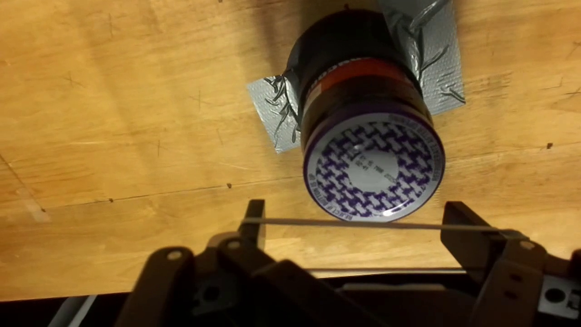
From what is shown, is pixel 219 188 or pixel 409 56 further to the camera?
pixel 219 188

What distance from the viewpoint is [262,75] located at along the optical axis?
0.274 m

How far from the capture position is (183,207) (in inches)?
14.18

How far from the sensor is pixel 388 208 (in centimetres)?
17.0

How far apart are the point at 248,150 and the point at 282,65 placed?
0.088 metres

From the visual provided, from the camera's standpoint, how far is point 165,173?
13.27 inches

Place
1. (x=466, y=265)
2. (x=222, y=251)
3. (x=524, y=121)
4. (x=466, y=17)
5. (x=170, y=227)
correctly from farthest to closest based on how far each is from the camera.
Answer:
(x=170, y=227)
(x=524, y=121)
(x=466, y=17)
(x=466, y=265)
(x=222, y=251)

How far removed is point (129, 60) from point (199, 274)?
0.232 metres

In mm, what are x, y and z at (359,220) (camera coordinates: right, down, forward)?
(36, 29, 175)

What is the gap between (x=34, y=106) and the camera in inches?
12.04

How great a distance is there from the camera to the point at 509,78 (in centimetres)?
26.1

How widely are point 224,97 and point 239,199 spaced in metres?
0.111

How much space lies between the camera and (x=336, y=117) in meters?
0.155

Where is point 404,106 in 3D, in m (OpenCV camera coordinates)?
(0.051, -0.026, 0.150)

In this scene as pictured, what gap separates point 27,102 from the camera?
0.304 metres

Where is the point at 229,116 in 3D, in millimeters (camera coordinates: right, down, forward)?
(-56, -43, 297)

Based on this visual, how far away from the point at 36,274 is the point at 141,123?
0.304 metres

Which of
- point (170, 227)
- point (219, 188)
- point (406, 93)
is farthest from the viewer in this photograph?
point (170, 227)

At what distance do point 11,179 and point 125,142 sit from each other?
14.8 cm

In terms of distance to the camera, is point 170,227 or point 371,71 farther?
point 170,227

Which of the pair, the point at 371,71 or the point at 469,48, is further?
the point at 469,48

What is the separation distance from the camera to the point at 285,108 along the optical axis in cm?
28.7

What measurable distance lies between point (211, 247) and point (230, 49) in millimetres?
190
